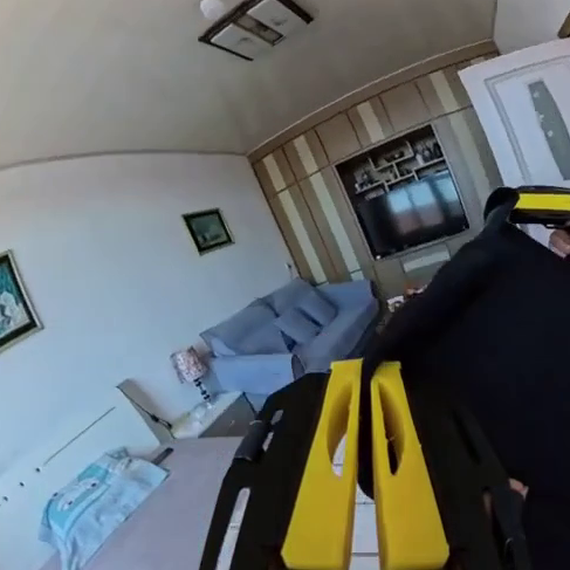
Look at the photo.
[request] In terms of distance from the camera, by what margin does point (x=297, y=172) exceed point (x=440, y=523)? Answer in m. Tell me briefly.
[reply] Roughly 3.97 meters farther from the camera.
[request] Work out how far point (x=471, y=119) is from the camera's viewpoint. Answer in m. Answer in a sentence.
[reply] Point (x=471, y=119) sits about 2.91 meters away.
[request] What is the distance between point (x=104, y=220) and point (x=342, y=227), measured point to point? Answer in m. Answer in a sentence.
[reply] It's about 2.56 meters.
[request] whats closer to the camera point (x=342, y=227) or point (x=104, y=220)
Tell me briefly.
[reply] point (x=104, y=220)
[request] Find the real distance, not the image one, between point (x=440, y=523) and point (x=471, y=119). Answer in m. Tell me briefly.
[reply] ~3.85 meters
